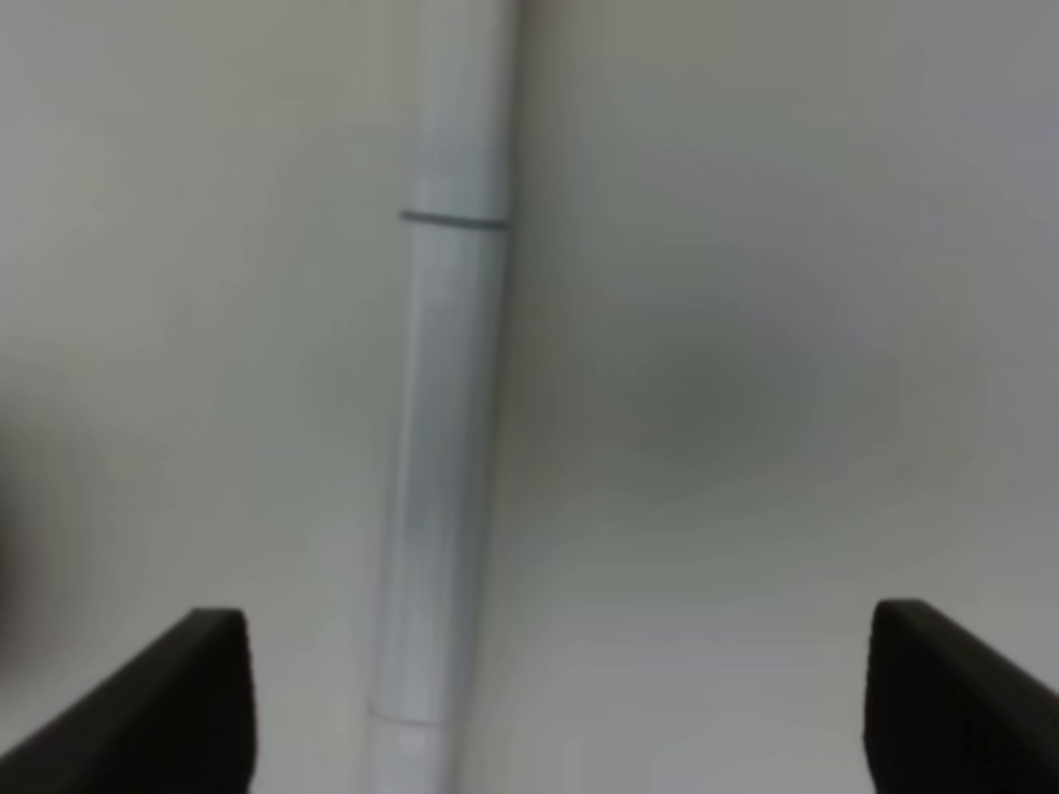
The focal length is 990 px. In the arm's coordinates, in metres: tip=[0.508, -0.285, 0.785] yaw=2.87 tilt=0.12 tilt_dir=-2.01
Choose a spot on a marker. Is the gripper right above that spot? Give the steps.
Marker: pixel (439, 463)
Going straight down, the gripper lands at: (545, 500)
Offset right in the picture ≈ -0.017 m
Offset up in the picture ≈ 0.010 m
Picture right, in the arm's axes = (cos(yaw), sin(yaw)) = (cos(2.87), sin(2.87)) = (-0.963, 0.268)
Picture up, in the arm's axes = (-sin(yaw), cos(yaw)) = (-0.268, -0.963)
Move = offset right * picture right + offset up * picture up = -0.017 * (-0.963, 0.268) + 0.010 * (-0.268, -0.963) = (0.014, -0.014) m
New position = tip + move = (0.508, -0.285) + (0.014, -0.014) = (0.522, -0.299) m
Length of the move = sqrt(0.014^2 + (-0.014)^2) = 0.01980 m
Lined up (within 0.02 m)? 0.01980 < 0.02, so yes
